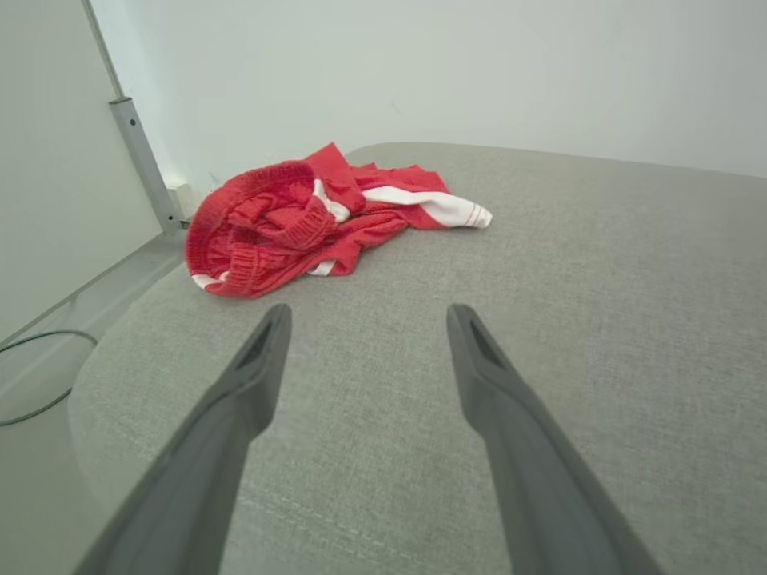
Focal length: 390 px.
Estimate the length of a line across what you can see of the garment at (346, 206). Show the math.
True size ≈ 23.2 cm
Edge pixels: (186, 260), (438, 176)
Size in the image = √((438 - 186)² + (260 - 176)²) = 266 px
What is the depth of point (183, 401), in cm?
23.2
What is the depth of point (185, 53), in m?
0.72
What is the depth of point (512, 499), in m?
0.07
